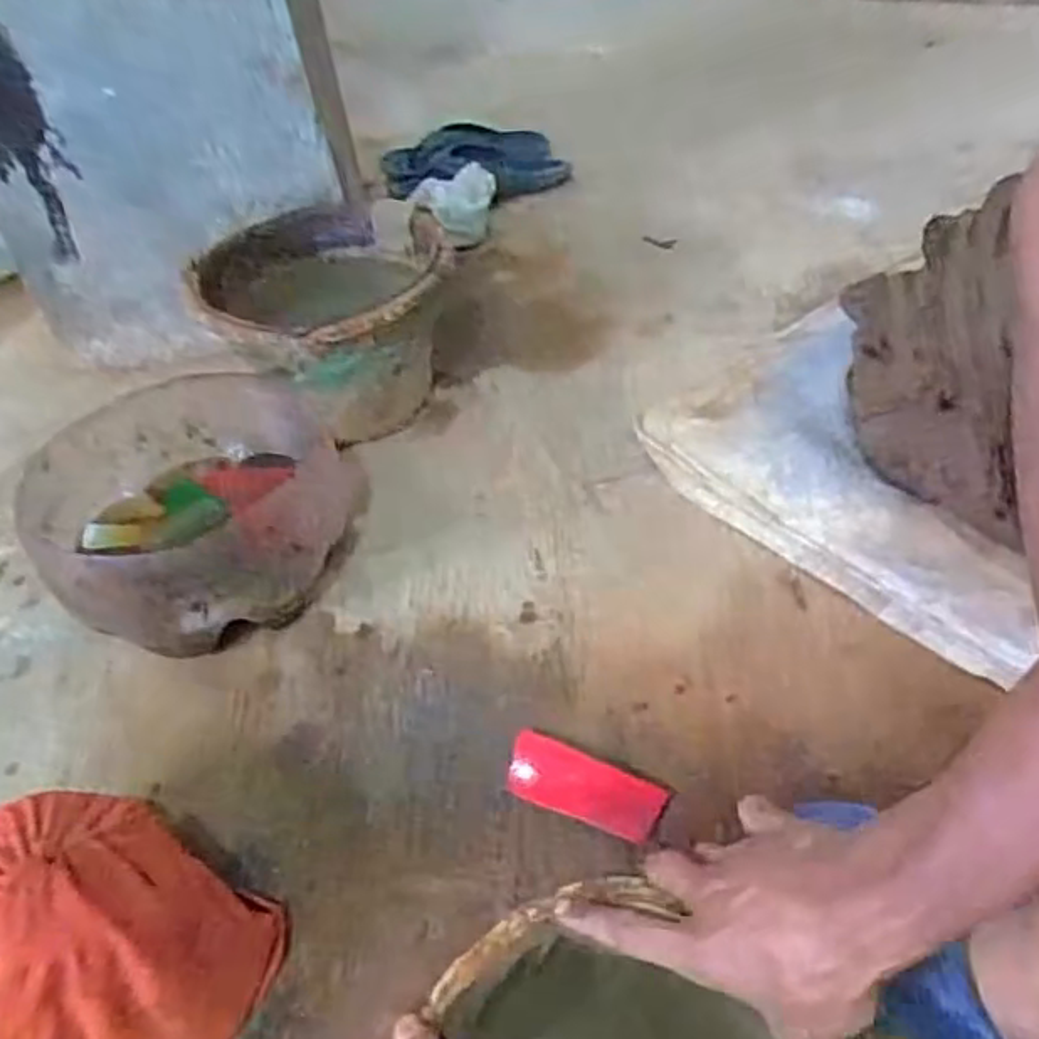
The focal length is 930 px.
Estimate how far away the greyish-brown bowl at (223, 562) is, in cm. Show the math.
Edges: (13, 508), (363, 508)
True size ~ 29.6 cm
Size in pixels = 363 - 13 = 350 px
Distance = focal length * true size / size in pixels = 930 * 29.6 / 350 = 78.7 cm
